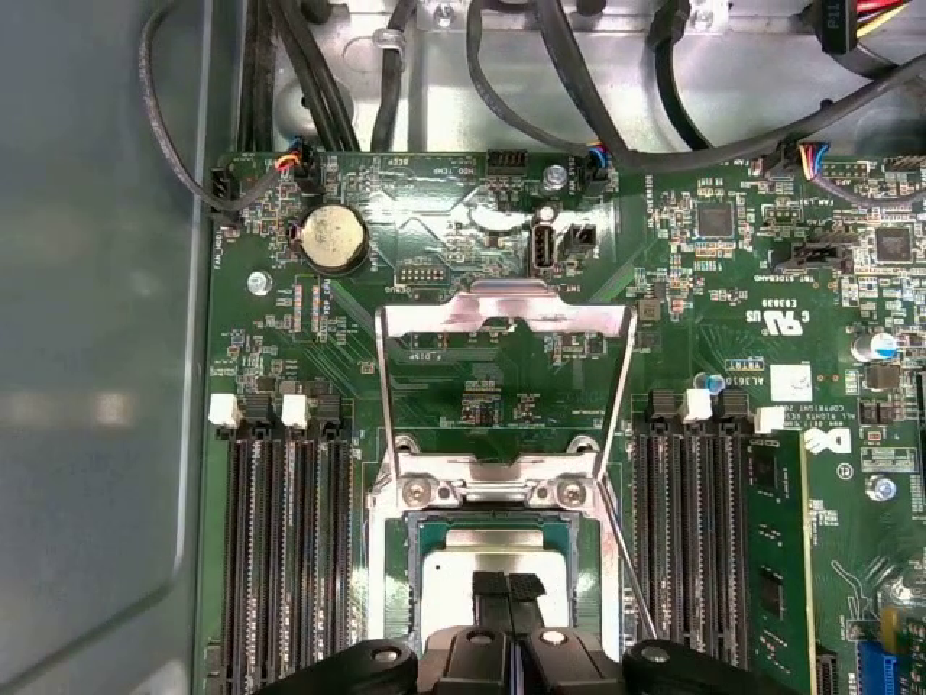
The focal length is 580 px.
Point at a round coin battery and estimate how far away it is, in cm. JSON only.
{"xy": [333, 235], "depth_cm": 17.7}
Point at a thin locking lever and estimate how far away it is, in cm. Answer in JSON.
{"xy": [625, 559], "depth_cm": 17.3}
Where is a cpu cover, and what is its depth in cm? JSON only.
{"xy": [507, 300], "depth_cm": 13.1}
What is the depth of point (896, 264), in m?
0.18
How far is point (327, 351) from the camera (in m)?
0.18
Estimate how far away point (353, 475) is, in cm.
17.6
